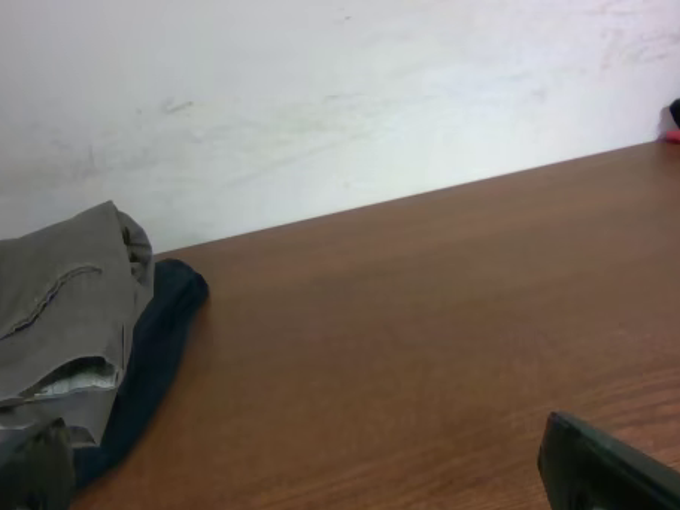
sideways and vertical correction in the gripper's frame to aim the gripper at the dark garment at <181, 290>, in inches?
4.7 in left, 5.6 in down

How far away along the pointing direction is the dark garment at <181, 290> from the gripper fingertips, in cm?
32.4 cm

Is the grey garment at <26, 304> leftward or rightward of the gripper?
left

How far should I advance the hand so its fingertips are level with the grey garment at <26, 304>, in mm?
246 mm

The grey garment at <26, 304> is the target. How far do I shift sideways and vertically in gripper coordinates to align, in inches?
8.5 in left, 4.5 in down

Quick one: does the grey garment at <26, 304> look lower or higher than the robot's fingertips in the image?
higher

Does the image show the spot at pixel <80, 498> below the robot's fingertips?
yes

